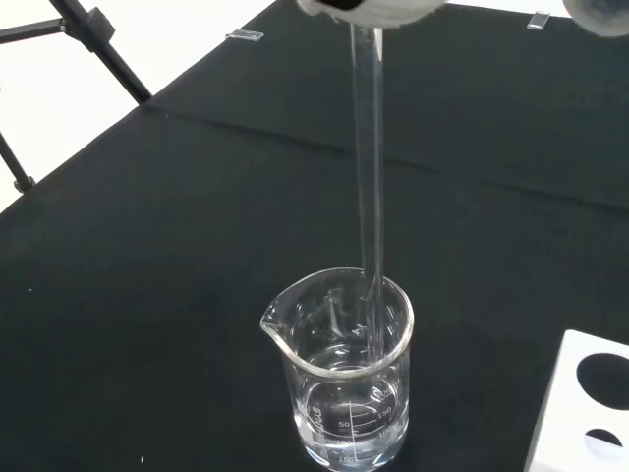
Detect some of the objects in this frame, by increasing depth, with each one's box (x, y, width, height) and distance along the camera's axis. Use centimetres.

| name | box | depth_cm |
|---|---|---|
| white rack with holes | [525, 330, 104, 142] | 25.2 |
| glass beaker | [260, 268, 154, 204] | 30.1 |
| black metal tripod | [0, 0, 151, 193] | 65.8 |

